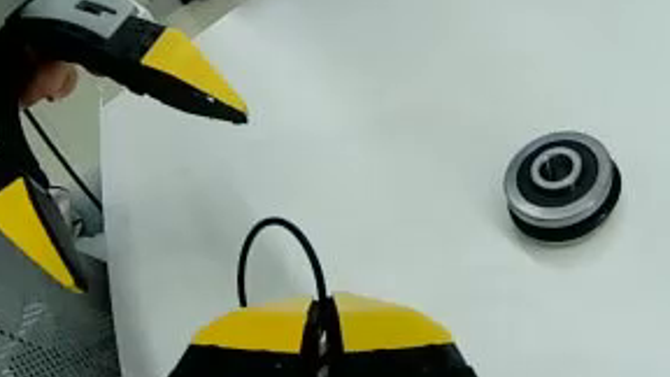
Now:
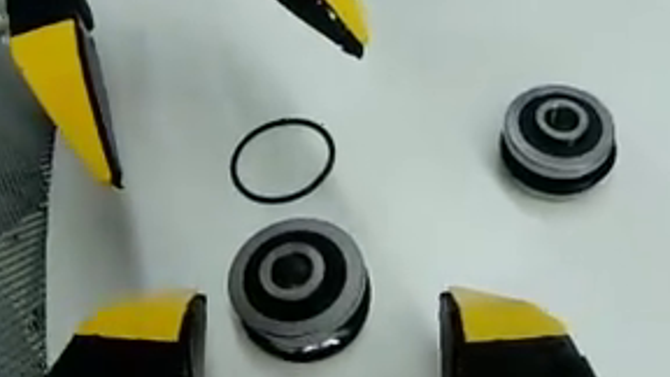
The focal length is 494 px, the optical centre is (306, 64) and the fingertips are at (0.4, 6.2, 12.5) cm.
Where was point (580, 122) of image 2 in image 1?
[574, 164]
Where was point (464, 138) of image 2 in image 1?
[468, 209]
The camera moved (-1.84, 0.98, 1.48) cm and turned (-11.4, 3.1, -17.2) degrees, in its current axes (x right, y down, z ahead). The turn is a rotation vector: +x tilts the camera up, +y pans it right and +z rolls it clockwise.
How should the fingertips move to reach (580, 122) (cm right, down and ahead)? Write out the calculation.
In image 1: (574, 164)
Lens distortion: too large to triangulate
Estimated depth ≈ 15.2 cm
Right of the camera ≈ 9.5 cm
Down from the camera ≈ 2.0 cm
From the fingertips = (right, down, depth) − fingertips = (9.5, 2.0, 15.2) − (0.4, 6.2, 12.5) = (9.1, -4.2, 2.7) cm
Is that point where the fingertips would close? no
